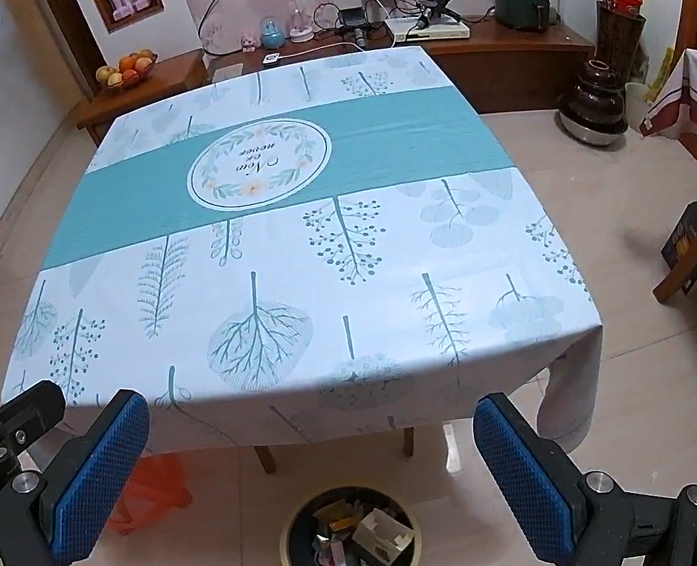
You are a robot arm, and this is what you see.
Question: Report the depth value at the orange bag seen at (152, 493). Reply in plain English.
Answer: I'd estimate 79.4 cm.

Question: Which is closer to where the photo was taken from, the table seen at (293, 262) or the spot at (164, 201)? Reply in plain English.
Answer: The table seen at (293, 262), it seems.

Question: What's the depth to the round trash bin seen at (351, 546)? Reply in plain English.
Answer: The round trash bin seen at (351, 546) sits about 67.7 cm away.

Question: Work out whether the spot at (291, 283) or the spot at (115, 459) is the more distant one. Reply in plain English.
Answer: The spot at (291, 283) is farther.

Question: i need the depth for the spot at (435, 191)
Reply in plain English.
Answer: The camera is 44.9 cm from the spot at (435, 191).

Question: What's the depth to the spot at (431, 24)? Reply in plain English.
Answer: About 152.6 cm.

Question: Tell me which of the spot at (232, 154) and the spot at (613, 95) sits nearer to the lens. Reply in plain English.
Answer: The spot at (232, 154) is closer.

